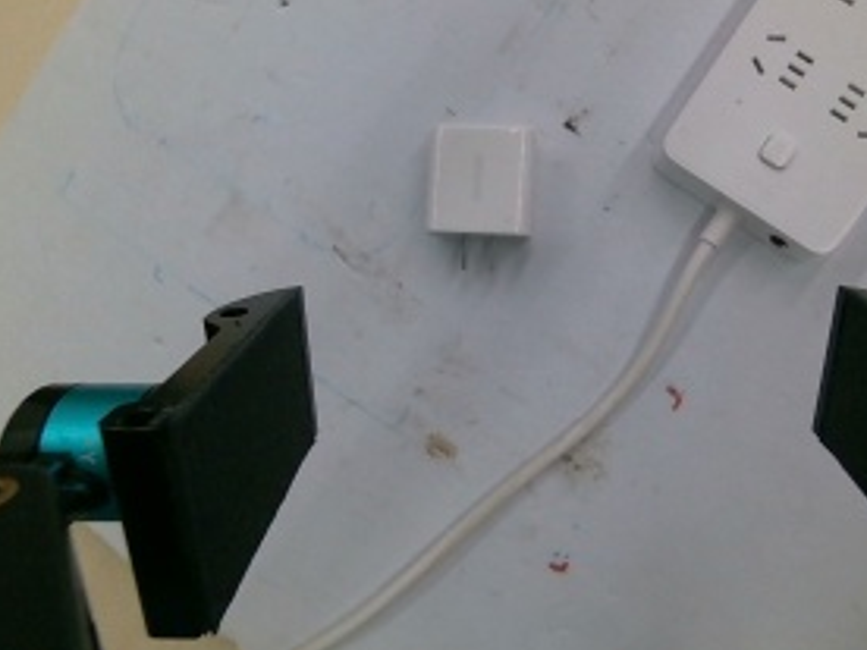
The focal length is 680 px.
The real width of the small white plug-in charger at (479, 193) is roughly 1.7 inches.
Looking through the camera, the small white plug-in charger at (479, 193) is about 11.8 inches away.
